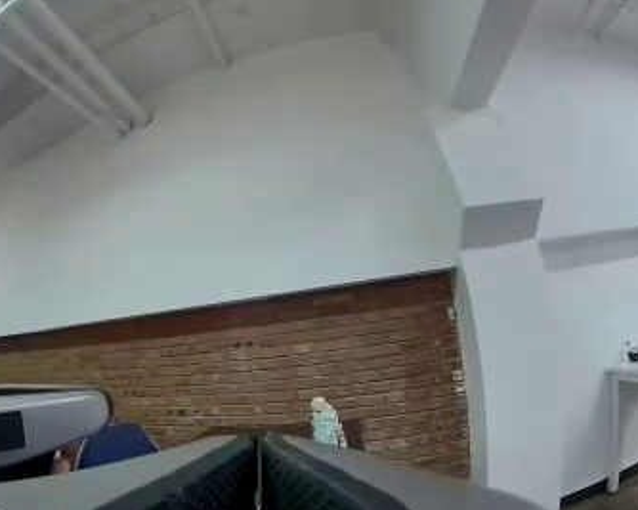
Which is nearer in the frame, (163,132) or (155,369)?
(155,369)

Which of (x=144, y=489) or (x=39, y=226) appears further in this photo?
(x=39, y=226)

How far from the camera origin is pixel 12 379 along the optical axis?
1.601 m

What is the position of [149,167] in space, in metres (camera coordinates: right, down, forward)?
(-1.211, -0.686, 1.865)

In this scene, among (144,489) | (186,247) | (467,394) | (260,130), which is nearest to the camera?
(144,489)

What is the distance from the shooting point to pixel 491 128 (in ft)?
4.786

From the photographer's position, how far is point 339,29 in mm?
2030

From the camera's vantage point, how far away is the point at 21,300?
166.1cm

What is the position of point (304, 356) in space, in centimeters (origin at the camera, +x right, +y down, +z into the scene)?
(-6.9, 57.3, 157.4)

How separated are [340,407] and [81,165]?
281.4cm

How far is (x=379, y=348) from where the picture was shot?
61.54 inches

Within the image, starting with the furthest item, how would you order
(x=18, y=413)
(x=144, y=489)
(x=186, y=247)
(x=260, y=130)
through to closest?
(x=260, y=130) > (x=186, y=247) > (x=18, y=413) > (x=144, y=489)

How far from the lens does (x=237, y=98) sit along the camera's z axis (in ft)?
6.434

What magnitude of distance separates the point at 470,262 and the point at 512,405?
0.740 metres

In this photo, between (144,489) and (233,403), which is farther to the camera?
(233,403)

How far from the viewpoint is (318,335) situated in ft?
5.259

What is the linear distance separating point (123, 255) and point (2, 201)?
225.1 cm

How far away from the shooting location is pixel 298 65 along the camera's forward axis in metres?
2.003

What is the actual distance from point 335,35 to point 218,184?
1.548 meters

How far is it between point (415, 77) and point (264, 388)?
2.147 meters

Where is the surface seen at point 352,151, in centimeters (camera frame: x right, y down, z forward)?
(21.2, -62.2, 174.7)

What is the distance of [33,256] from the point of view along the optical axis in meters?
1.768

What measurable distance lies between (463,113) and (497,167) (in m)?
0.353
